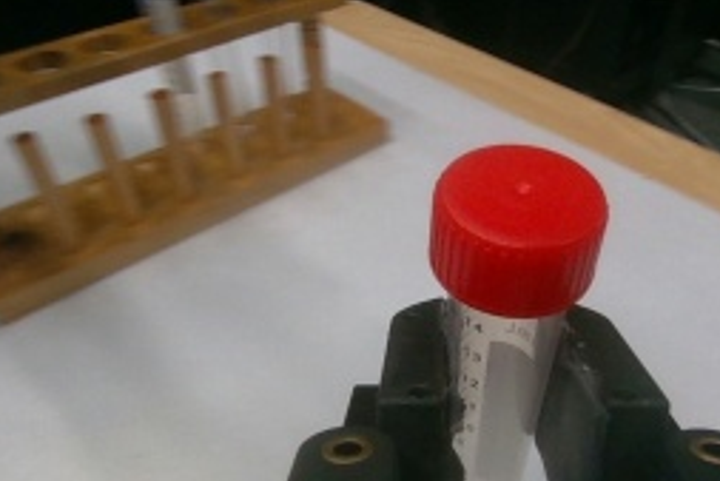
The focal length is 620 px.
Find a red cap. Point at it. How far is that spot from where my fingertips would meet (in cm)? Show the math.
Where the fingertips would meet: pixel (483, 357), depth ≈ 11.2 cm
Red cap: pixel (522, 200), depth ≈ 6.0 cm
Ahead = object depth − fingertip depth = 6.0 − 11.2 = -5.2 cm
Right of the fingertips ≈ 0.0 cm
Down from the fingertips ≈ -1.8 cm
Total distance = √(ahead² + right² + down²) = √((-5.2)² + 0.0² + (-1.8)²) = 5.5 cm
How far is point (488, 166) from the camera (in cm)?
6.3
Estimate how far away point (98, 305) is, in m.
0.292
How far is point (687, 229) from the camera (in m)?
0.348
